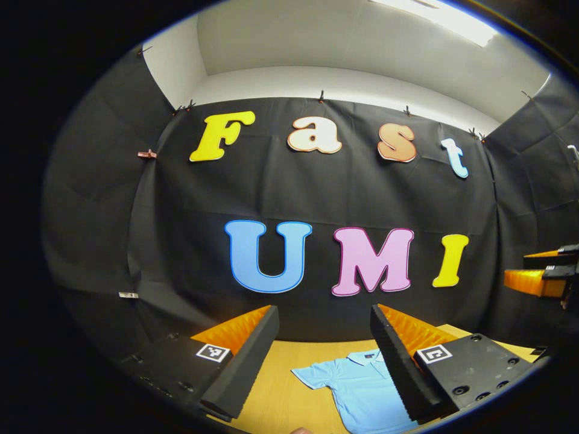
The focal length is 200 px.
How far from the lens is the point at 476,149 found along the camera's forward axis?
2.422ft

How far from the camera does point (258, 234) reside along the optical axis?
2.386 feet

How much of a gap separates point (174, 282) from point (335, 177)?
2.942ft

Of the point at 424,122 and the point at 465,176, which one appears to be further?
the point at 424,122

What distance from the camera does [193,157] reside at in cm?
77.7

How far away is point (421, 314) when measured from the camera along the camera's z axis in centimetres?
66.7

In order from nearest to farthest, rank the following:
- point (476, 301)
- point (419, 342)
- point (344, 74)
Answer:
point (419, 342), point (476, 301), point (344, 74)

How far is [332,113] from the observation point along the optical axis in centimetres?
84.2

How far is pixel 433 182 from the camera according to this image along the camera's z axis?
29.14 inches

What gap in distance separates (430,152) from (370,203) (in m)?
0.507

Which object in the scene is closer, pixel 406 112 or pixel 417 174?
pixel 417 174

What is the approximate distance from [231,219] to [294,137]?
0.480 m

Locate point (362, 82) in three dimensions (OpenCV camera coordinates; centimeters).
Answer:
(65.2, -163.0, 146.8)

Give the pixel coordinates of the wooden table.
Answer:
(279,404)

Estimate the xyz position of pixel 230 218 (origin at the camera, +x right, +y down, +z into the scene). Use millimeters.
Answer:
(-235, 6, 742)

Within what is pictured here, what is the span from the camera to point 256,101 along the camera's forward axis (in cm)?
85.6

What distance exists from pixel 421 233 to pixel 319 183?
517mm

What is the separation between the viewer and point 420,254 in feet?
2.289
